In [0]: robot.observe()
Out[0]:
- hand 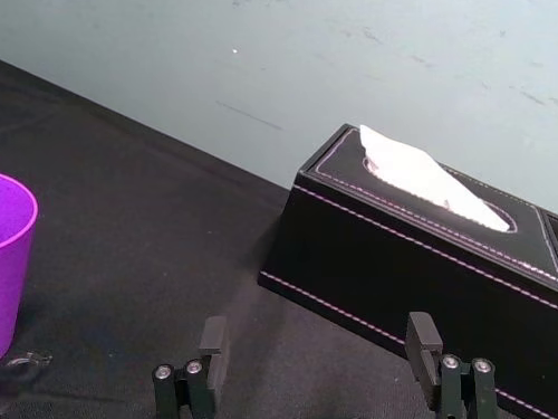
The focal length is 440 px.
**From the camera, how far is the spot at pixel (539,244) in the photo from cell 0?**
~284 millimetres

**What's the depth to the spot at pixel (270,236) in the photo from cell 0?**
~372 millimetres

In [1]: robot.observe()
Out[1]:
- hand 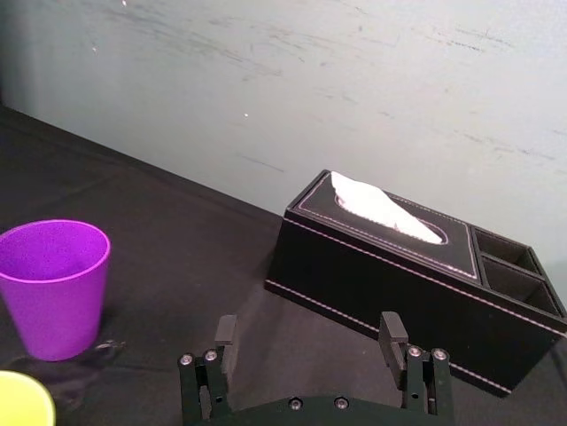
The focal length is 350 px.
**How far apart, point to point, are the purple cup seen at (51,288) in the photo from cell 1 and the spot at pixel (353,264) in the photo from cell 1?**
~219 millimetres

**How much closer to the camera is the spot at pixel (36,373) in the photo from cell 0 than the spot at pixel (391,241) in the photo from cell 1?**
84 millimetres

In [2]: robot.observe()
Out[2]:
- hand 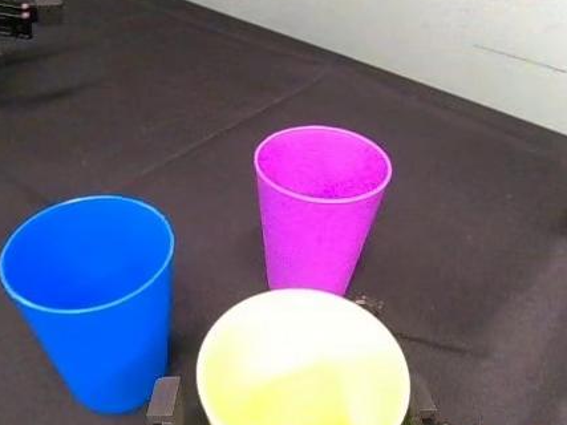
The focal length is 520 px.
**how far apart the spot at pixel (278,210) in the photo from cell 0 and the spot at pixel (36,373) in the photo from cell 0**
~237 millimetres

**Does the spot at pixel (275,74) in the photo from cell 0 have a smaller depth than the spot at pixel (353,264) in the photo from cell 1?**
no

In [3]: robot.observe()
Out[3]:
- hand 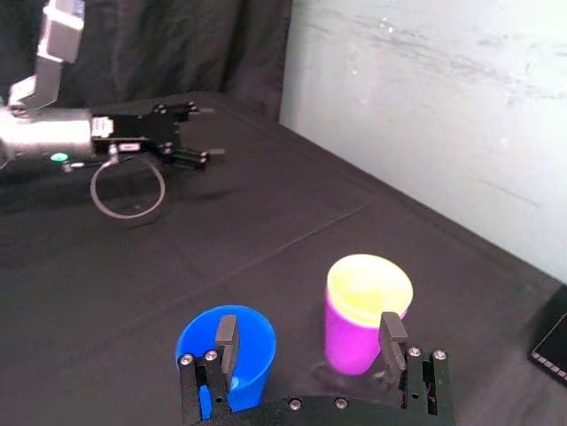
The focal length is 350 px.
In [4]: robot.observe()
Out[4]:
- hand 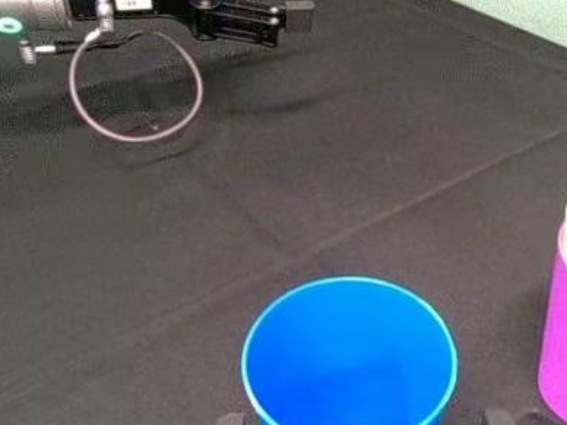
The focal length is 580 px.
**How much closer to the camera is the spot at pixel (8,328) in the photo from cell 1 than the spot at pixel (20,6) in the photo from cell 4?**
102 millimetres

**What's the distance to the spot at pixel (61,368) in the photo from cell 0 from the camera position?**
~224 millimetres

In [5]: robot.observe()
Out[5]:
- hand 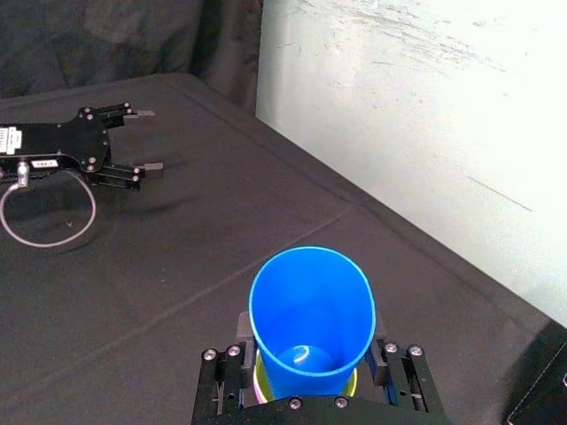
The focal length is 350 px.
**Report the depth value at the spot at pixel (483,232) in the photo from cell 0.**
~274 millimetres

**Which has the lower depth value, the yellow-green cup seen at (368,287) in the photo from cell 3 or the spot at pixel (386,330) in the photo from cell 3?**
the spot at pixel (386,330) in the photo from cell 3

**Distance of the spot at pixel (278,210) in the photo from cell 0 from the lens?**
~408 millimetres

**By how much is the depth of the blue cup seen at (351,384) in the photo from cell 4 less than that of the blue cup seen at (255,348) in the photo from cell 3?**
48 millimetres

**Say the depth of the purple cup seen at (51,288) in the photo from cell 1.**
~199 millimetres

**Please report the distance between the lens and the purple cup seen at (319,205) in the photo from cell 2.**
~226 millimetres

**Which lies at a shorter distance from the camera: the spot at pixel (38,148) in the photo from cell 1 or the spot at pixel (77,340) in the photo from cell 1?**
the spot at pixel (77,340) in the photo from cell 1

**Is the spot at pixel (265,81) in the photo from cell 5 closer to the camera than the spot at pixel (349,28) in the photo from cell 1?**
no

